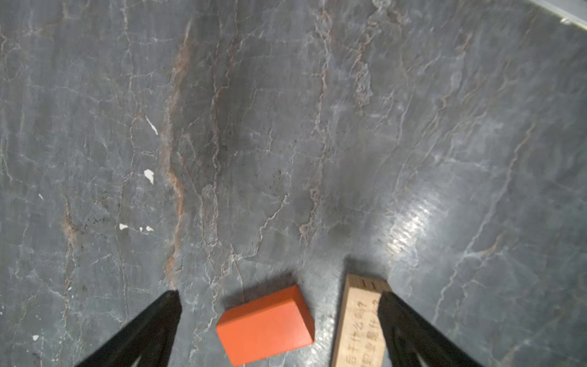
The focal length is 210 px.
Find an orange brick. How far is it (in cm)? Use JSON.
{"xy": [266, 328], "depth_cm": 13.2}
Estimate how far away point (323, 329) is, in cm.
13.9
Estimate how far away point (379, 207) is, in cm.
12.2
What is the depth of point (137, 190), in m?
0.157
